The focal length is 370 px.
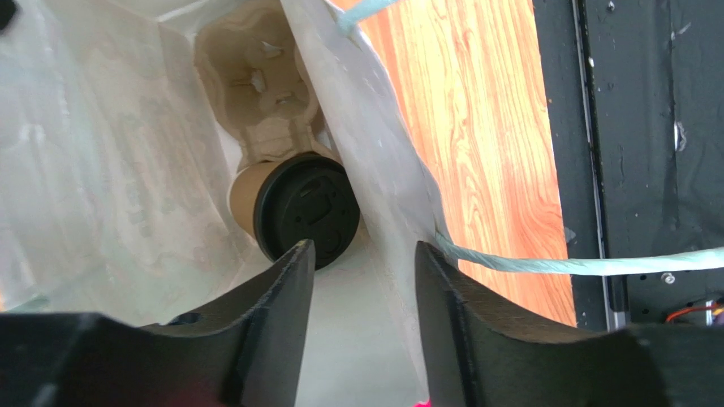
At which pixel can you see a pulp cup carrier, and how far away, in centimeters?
(263,85), 33.6 centimeters

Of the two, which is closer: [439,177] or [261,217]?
[261,217]

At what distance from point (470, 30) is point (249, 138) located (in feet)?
0.72

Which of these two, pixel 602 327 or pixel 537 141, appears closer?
pixel 537 141

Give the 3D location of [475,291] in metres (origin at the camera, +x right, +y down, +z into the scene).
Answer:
(0.028, 0.022, 0.094)

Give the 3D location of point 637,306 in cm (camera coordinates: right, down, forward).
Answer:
(27.8, 10.2, 37.3)

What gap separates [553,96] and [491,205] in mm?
114

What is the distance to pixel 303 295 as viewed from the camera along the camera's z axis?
0.12 metres

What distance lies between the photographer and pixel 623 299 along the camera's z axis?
379 mm

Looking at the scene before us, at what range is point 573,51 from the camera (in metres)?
0.32

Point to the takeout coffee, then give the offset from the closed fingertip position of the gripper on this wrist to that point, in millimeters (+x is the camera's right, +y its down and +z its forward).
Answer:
[308,207], offset (-39, -18, 103)

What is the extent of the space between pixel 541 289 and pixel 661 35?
9.98 inches

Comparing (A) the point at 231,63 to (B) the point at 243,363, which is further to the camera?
(A) the point at 231,63

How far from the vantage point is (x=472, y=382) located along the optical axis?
0.07 metres

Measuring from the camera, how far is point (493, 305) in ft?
0.28

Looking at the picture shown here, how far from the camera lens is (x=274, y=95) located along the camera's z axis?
0.34 meters

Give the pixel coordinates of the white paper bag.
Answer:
(102, 170)

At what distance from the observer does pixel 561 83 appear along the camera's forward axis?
12.88 inches

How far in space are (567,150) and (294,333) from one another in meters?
0.33

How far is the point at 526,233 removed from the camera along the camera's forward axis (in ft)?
1.22
